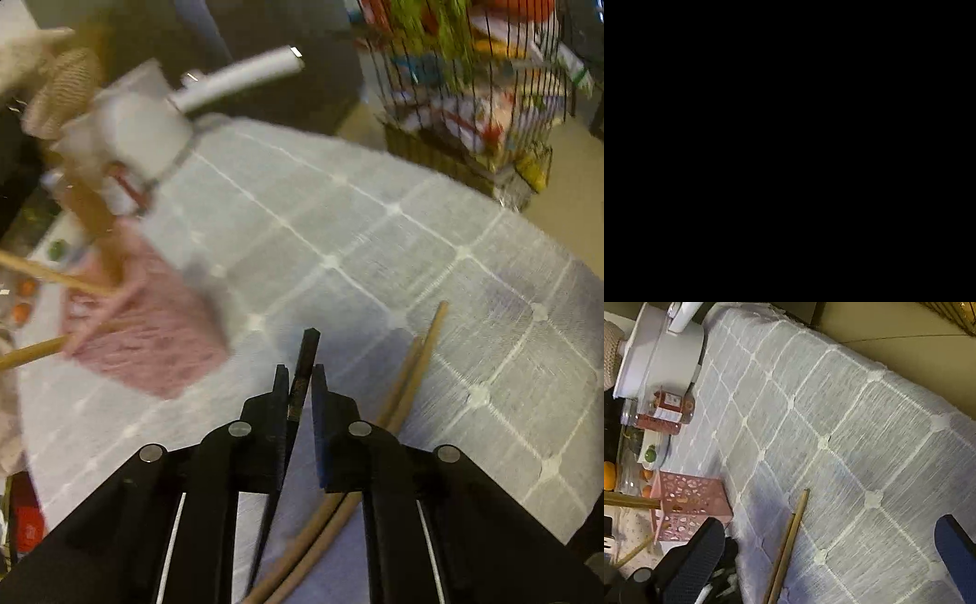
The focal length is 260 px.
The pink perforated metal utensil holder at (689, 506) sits 0.308 m from the camera.
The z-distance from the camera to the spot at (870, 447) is 0.190 m.
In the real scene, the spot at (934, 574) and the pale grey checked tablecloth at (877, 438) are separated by 0.107 m, point to point.
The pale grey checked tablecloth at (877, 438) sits 0.186 m from the camera.
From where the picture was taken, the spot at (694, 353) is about 0.512 m away.
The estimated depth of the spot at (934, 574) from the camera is 0.136 m.
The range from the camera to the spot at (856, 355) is 0.223 m.
